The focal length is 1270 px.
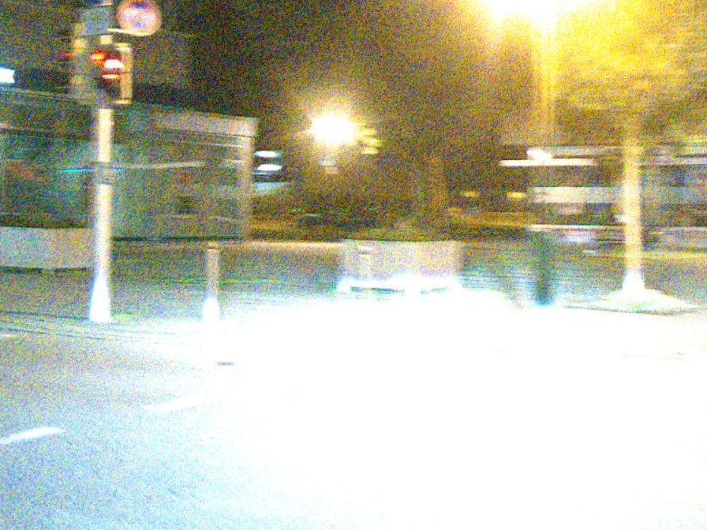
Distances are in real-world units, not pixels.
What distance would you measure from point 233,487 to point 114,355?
5.25m

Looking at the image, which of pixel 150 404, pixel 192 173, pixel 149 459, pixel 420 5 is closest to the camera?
pixel 149 459

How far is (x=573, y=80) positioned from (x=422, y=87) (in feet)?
65.2

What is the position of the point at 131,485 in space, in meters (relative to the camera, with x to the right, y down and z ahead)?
(-1.16, 1.10, 6.86)

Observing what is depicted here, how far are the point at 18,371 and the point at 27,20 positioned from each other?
19631 mm

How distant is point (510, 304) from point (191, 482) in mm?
9977

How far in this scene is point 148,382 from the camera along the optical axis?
33.9 feet

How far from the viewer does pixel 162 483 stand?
22.6 feet

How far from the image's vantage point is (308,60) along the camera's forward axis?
35.9 meters

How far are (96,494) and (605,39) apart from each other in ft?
36.2

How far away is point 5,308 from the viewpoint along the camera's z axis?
49.7 feet

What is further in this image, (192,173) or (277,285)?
(192,173)

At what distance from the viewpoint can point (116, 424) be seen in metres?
8.60

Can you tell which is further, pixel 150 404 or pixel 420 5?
pixel 420 5

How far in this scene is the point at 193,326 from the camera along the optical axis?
13.6m

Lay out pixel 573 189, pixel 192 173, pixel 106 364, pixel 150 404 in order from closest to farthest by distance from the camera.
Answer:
pixel 150 404, pixel 106 364, pixel 192 173, pixel 573 189

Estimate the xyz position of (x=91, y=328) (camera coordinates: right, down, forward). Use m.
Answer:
(-2.70, 0.63, 13.55)

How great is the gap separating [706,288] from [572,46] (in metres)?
5.41

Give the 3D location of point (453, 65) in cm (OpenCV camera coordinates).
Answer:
(311, -591, 3941)

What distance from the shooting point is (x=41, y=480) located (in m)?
6.99

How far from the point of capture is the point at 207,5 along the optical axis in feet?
226

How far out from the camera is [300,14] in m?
34.4

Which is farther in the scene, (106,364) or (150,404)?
(106,364)
